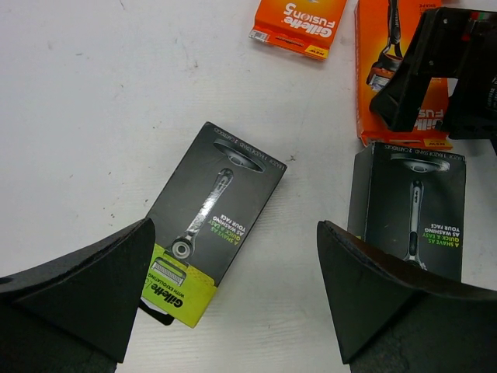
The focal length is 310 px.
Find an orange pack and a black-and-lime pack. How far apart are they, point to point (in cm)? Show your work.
Orange pack: at (300, 26), depth ~ 36.4 cm
Black-and-lime pack: at (210, 205), depth ~ 30.0 cm
Difference in the image plane ~ 23.4 cm
Depth difference = 36.4 - 30.0 = 6.4 cm
Total distance = sqrt(difference in the image plane**2 + depth difference**2) = sqrt(23.4**2 + 6.4**2) = 24.3 cm
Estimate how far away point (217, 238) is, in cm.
29.5
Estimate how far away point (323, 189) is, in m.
0.36
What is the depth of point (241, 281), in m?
0.34
